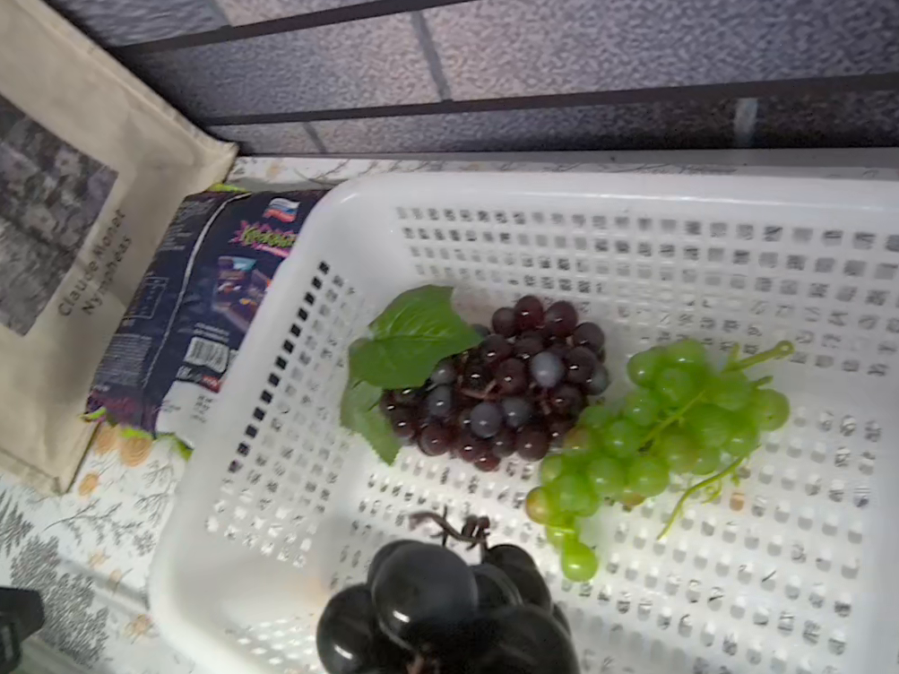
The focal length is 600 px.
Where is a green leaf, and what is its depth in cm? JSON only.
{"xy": [423, 330], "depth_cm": 35.2}
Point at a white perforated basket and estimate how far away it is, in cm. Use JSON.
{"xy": [883, 655], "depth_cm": 25.1}
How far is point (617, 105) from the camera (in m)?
0.41
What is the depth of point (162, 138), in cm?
57.8
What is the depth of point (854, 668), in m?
0.26
